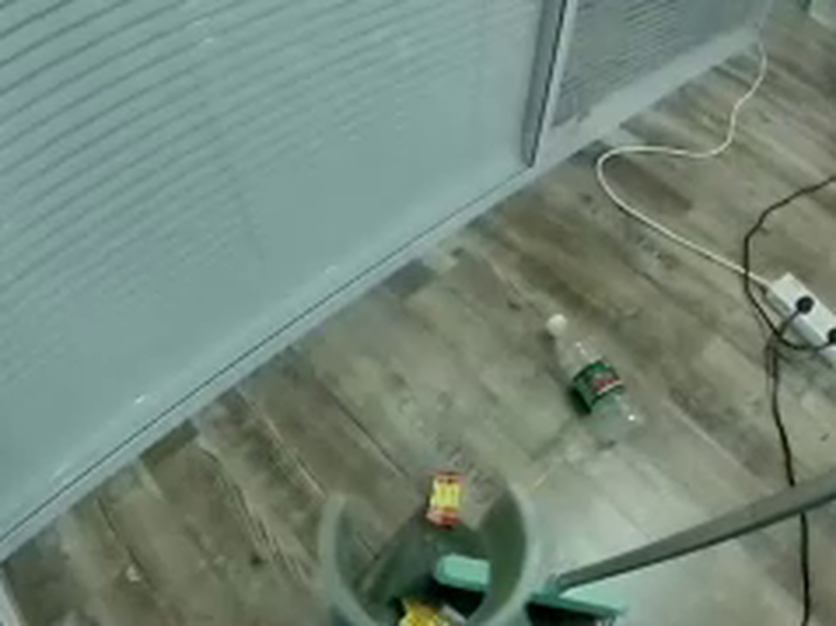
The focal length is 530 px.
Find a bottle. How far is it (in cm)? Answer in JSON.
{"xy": [585, 368], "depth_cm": 77.5}
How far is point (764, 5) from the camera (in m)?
1.267
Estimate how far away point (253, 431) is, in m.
0.796
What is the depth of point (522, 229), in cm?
98.4
